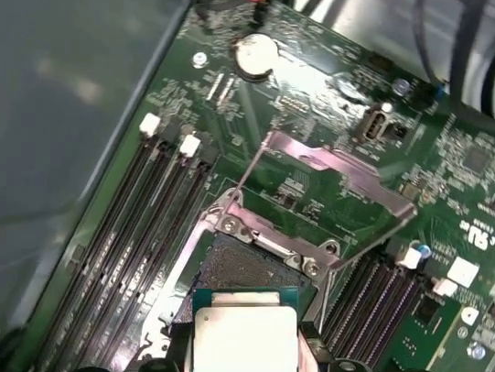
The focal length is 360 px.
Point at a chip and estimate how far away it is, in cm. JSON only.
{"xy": [477, 158], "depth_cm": 18.1}
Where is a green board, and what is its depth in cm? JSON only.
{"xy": [448, 165], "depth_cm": 18.2}
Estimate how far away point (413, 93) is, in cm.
18.0
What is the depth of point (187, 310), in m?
0.181
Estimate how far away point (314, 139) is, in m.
0.181
